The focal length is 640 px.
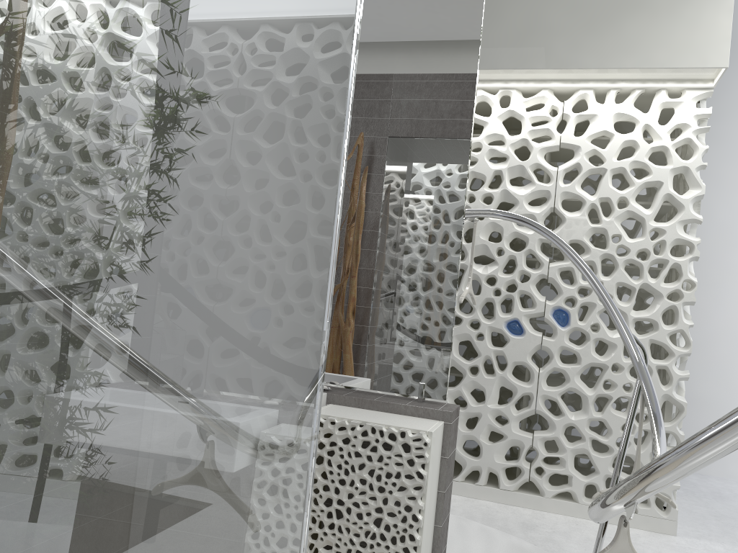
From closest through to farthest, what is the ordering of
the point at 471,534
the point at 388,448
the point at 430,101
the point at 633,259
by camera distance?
1. the point at 388,448
2. the point at 430,101
3. the point at 471,534
4. the point at 633,259

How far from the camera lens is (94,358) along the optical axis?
1.75 feet

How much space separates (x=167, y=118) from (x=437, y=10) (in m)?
2.42

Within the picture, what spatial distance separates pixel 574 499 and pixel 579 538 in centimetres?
51

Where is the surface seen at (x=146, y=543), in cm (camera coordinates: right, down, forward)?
(-22, 26, 63)

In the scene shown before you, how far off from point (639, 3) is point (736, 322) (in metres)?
3.61

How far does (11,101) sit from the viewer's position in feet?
1.43

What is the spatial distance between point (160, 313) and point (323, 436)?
186 centimetres

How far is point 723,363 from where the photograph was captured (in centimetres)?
637

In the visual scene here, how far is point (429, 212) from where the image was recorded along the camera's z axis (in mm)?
2704

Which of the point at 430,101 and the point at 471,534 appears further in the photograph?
the point at 471,534

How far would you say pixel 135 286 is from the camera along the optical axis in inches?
22.8

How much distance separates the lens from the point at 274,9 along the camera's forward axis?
79cm

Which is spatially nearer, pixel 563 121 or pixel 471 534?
pixel 471 534

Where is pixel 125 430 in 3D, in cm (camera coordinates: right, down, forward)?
(-22, 14, 58)

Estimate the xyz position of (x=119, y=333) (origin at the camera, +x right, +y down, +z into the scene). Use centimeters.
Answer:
(-22, 5, 56)

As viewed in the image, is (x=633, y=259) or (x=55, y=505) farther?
(x=633, y=259)

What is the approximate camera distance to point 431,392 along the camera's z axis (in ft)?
8.71

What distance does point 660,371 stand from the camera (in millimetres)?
4903

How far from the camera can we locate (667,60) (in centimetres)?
420

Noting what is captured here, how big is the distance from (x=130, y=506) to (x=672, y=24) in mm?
4630

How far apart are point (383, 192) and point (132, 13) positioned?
7.37 feet

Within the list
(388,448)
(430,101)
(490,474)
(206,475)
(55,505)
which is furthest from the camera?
(490,474)
